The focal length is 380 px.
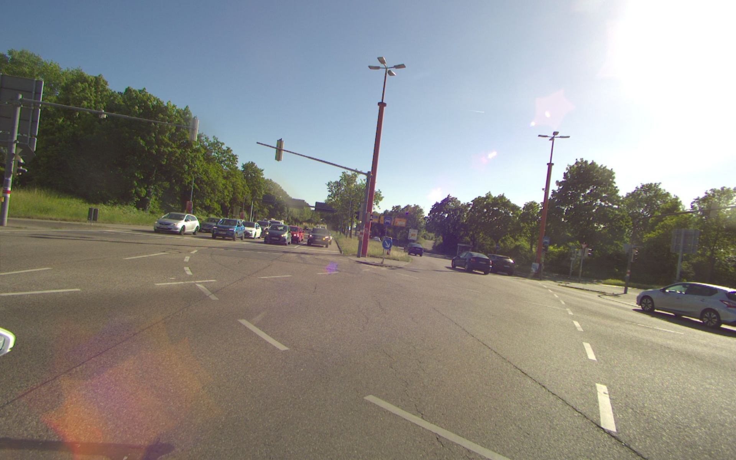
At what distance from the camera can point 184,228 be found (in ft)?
85.9

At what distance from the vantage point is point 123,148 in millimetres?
38360

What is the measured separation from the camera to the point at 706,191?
41.3 metres

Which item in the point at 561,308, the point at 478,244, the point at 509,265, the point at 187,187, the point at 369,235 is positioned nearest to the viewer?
the point at 561,308

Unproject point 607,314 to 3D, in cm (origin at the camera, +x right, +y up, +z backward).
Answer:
(837, -250, -1330)

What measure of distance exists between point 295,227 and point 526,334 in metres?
35.7

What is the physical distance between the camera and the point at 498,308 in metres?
10.8

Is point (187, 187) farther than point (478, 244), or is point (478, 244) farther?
point (478, 244)

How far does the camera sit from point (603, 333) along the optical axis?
8.94 metres

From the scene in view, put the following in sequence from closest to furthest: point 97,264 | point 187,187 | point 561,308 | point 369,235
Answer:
point 97,264, point 561,308, point 369,235, point 187,187

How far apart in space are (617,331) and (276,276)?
9307 mm

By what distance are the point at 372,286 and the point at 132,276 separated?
626 centimetres

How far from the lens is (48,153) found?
110ft

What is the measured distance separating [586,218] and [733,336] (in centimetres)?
3919

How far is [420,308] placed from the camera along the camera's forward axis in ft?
28.7

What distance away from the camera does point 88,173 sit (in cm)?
3555

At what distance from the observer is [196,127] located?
19.9 m

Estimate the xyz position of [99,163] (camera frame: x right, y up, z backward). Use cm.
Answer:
(-2560, 700, -3586)

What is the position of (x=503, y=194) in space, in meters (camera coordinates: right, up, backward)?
(22.84, 7.47, -64.66)

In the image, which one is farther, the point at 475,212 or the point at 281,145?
the point at 475,212

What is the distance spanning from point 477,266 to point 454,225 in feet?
161

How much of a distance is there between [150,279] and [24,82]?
16.0 m

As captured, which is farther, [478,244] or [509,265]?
[478,244]
